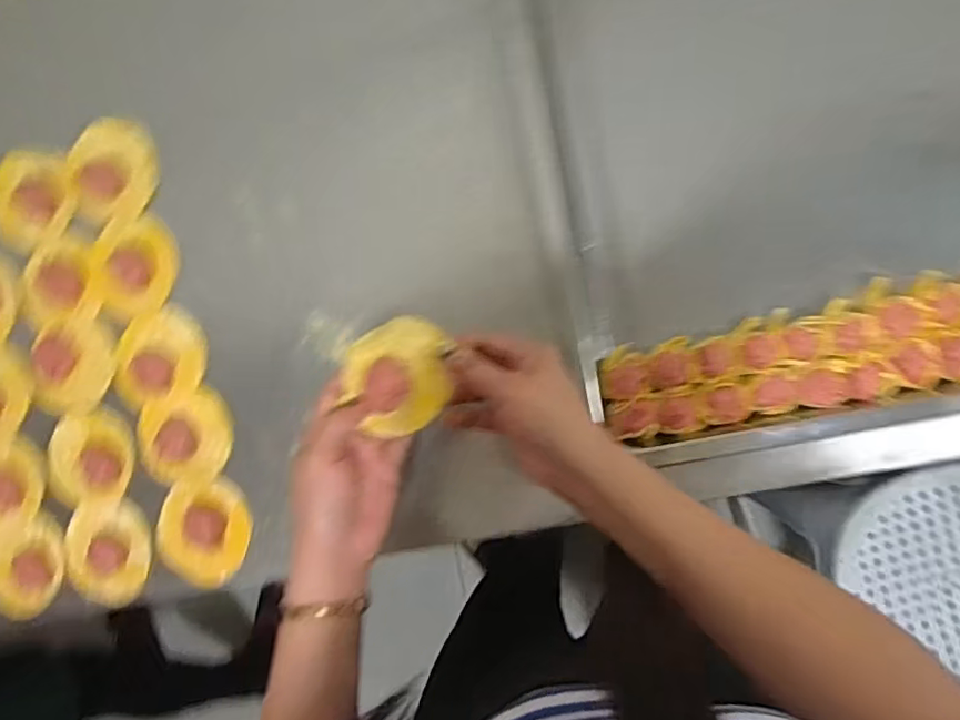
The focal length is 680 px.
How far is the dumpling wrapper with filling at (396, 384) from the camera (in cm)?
44.6
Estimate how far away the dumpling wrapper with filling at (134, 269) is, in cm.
59.2
